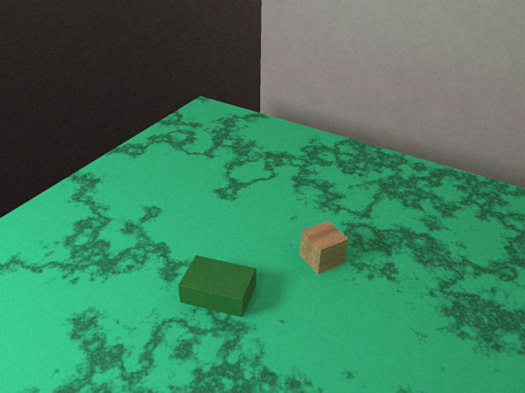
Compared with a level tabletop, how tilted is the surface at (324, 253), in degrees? 90°
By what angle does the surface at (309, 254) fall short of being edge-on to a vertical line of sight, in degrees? 0°
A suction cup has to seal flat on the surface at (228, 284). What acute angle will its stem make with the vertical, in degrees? 0°
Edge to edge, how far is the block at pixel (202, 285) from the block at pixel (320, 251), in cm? 7 centimetres
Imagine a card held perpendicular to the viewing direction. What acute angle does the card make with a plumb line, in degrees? 36°
